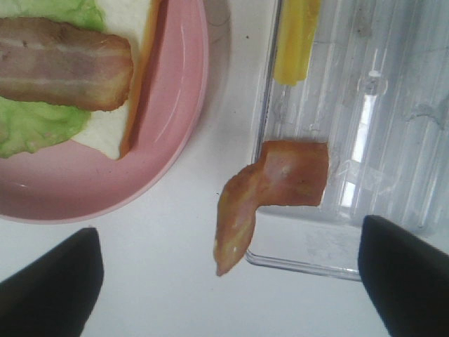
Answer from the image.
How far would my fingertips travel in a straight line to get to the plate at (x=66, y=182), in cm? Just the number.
14.6
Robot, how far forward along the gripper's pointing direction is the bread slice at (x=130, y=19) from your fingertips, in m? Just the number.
0.104
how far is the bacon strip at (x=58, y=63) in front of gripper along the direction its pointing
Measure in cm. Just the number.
9.3
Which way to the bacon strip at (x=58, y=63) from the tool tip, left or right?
left
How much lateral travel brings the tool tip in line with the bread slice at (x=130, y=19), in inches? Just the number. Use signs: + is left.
1.9
